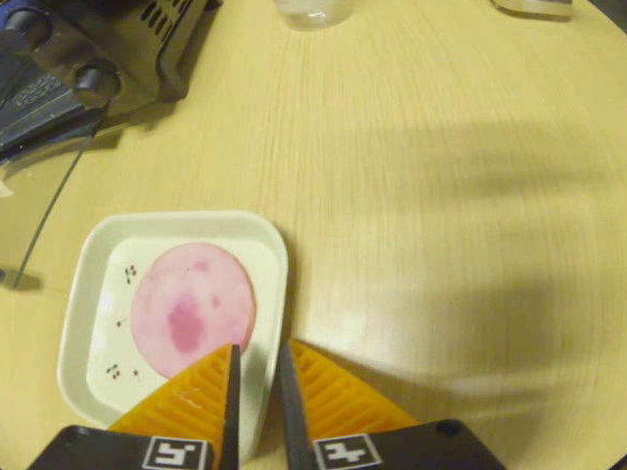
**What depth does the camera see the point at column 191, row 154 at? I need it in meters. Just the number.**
0.211

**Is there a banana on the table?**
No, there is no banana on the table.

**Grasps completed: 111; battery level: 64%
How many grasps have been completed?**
111 grasps

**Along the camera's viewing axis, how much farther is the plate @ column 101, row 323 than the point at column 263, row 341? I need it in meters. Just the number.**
0.024

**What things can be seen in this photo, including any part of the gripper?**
Gripper fingers, a tray, a round pink slice, a dark appliance with knobs, a table

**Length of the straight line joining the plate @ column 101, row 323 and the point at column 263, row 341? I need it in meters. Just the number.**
0.108

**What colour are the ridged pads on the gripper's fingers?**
Orange

